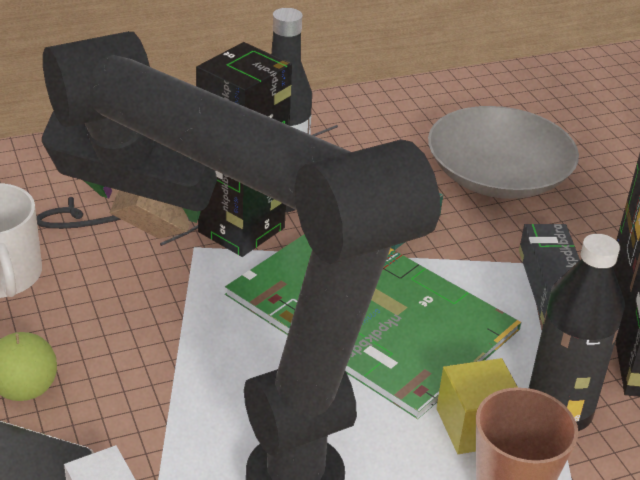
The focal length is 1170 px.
range to the box near (x=150, y=215):
1153 mm
range to the book near (x=395, y=325):
1163 mm
range to the mug near (x=18, y=241):
1155 mm
range to the point at (x=102, y=445):
1037 mm
